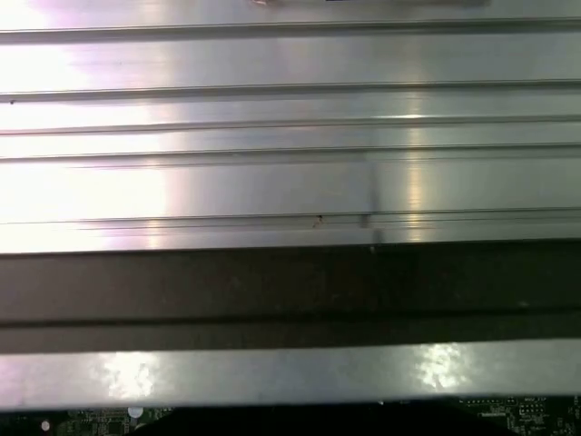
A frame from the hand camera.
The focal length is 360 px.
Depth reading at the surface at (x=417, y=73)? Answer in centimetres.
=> 21.9
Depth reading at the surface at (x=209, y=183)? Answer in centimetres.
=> 22.4
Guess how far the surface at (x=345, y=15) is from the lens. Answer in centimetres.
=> 21.9
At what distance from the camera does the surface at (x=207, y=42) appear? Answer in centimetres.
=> 22.0
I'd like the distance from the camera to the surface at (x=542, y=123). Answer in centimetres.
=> 22.1
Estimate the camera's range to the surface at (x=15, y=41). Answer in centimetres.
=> 21.8
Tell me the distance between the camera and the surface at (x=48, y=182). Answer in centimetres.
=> 22.4
